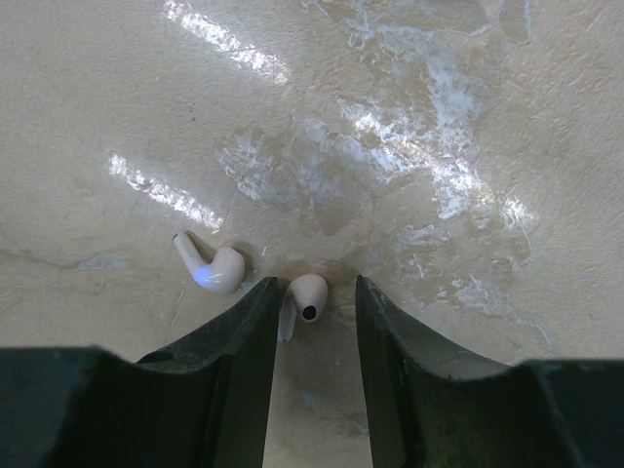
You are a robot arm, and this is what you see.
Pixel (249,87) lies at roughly 0.141 metres from the camera.
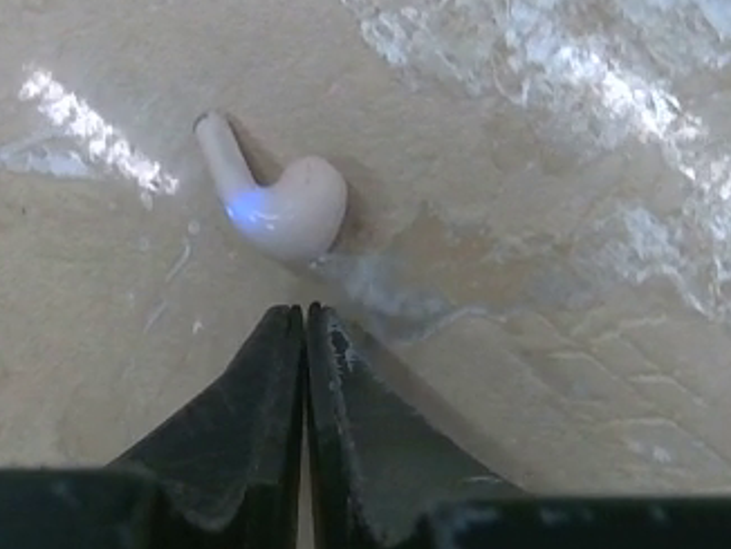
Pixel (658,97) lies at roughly 0.141 metres from the camera.
